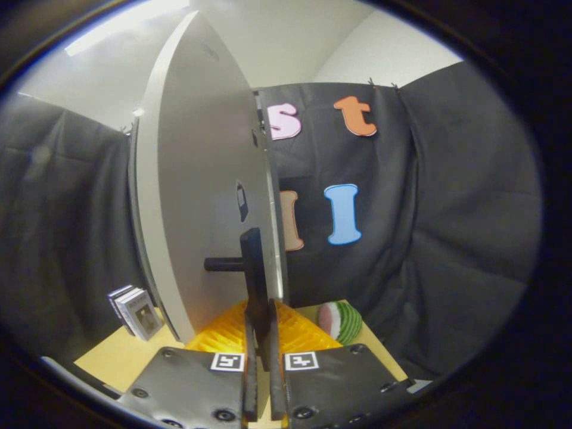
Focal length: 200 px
The z-distance from the camera to point (323, 302) is 95.0 centimeters.
Measured point to point, point (410, 255) and point (99, 236) are 167.0 centimeters apart.
Straight-line distance, point (292, 94) to point (116, 115): 142.2 centimeters.
Measured point to point, point (323, 302) and point (398, 179) are 81.5 centimeters apart.
Point (410, 255) lies at roughly 88.3 centimeters from the camera.
Point (116, 115) appears at a camera distance of 92.1 centimeters.
The camera's distance to point (274, 101) comes out to 83.6 centimeters.
Looking through the camera, point (292, 94) is about 82.2 centimeters away.
